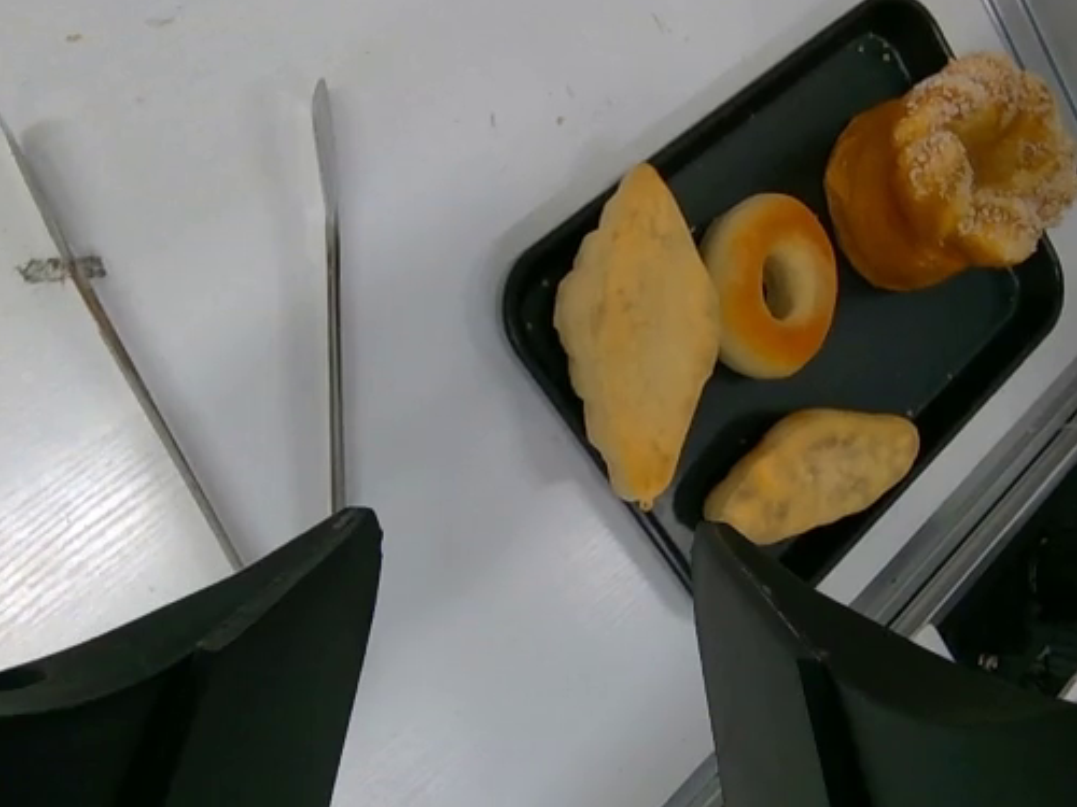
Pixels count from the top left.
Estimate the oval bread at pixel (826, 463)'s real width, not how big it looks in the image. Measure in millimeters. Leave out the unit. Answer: 61
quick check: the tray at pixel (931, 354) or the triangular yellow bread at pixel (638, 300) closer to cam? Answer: triangular yellow bread
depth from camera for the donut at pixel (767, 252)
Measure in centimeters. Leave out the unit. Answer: 44
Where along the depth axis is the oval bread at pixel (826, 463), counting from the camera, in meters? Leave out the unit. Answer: 0.45
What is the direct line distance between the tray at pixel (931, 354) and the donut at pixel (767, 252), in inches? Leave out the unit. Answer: 6
